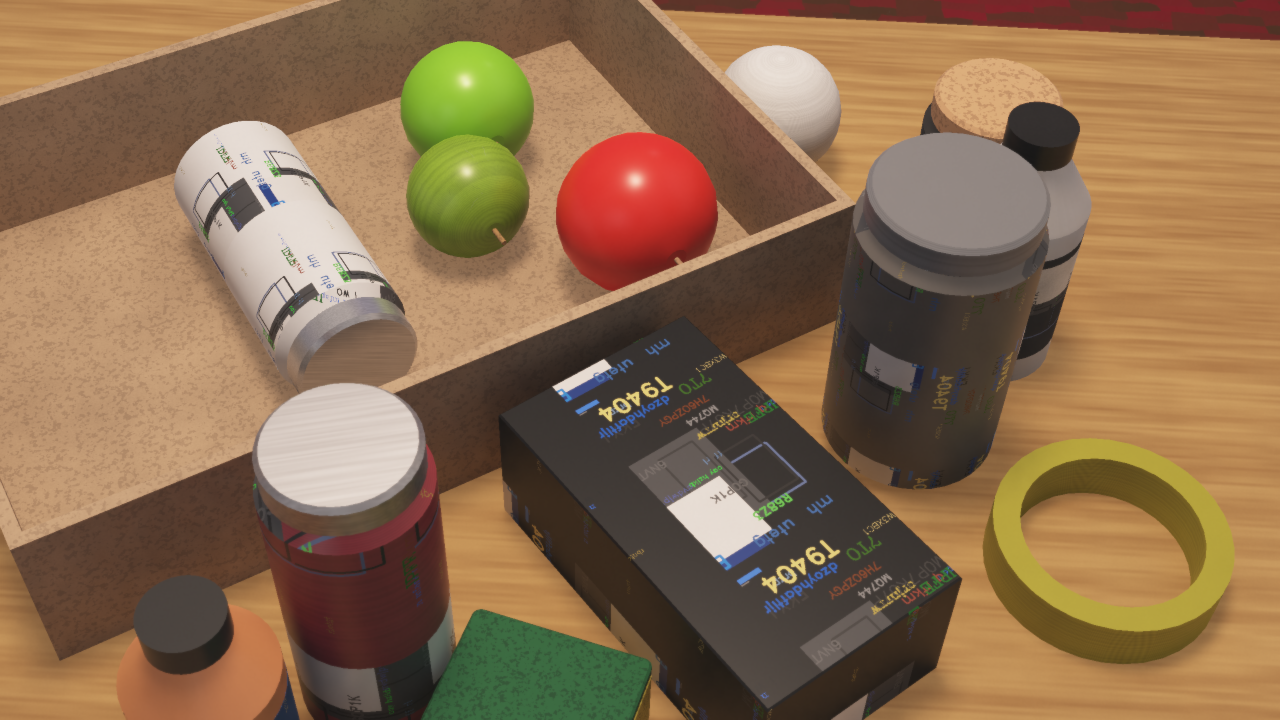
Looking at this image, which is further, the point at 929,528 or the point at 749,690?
the point at 929,528

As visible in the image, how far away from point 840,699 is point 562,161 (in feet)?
1.17

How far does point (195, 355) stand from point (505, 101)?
0.636 ft

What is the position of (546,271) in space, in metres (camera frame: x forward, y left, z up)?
(0.796, 0.046, 0.043)

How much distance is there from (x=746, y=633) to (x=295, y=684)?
0.18 metres

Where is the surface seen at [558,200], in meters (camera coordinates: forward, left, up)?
(0.759, 0.038, 0.075)

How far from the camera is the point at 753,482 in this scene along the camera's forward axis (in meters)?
0.63

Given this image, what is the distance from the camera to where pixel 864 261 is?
635 mm

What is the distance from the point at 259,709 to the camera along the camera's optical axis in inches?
21.32

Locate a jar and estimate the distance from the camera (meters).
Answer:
[356,550], 0.526 meters

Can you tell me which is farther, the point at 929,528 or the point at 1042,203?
the point at 929,528

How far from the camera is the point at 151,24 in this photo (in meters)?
0.93

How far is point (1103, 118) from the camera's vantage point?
0.89 m

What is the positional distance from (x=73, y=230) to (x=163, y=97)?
8.0 cm

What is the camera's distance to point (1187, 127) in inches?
34.91

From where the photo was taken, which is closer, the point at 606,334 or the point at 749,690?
the point at 749,690

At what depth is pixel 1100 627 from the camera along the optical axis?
63.9 centimetres

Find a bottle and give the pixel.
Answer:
(201, 659)

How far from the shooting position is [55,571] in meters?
0.61
